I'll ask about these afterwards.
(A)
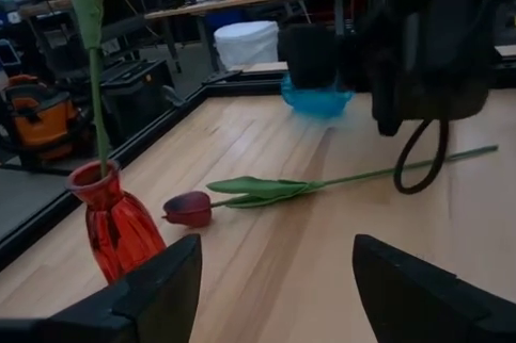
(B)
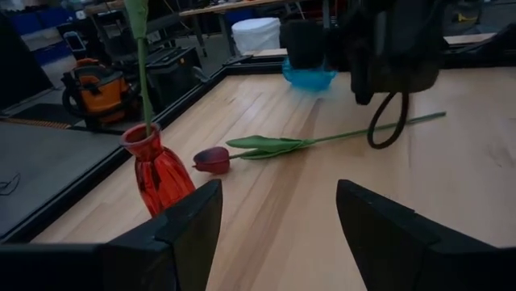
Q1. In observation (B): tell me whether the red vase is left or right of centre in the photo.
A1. left

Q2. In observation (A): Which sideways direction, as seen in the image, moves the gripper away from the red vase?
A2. right

